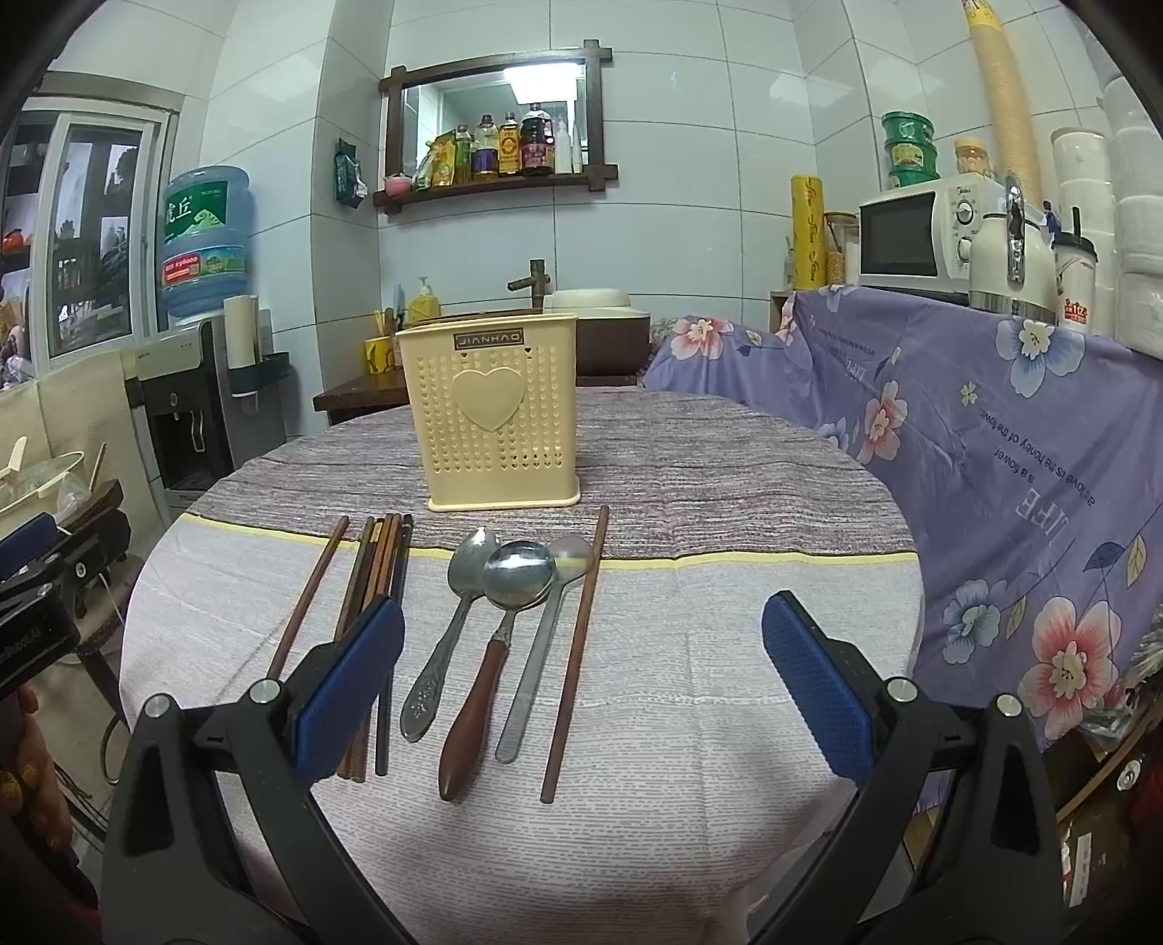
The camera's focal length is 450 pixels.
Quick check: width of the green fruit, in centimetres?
No green fruit in this image.
Locate any chopsticks with one point.
(378,581)
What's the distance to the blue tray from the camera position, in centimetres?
Not in view.
Do you have the perforated cream plastic holder in sight?
Yes.
